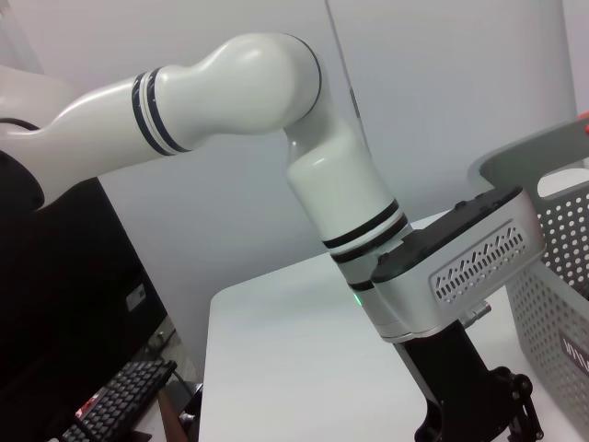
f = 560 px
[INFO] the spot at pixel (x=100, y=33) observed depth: 78.1 cm
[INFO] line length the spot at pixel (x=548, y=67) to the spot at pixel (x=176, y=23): 53.6 cm
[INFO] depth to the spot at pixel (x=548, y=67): 81.6 cm
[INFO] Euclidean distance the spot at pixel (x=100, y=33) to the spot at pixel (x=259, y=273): 43.7 cm
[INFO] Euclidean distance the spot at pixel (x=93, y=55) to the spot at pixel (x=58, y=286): 35.3 cm
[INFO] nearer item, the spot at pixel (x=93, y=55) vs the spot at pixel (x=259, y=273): the spot at pixel (x=93, y=55)
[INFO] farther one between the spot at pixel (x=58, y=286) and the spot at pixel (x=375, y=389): the spot at pixel (x=58, y=286)
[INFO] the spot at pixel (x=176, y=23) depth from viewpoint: 77.7 cm
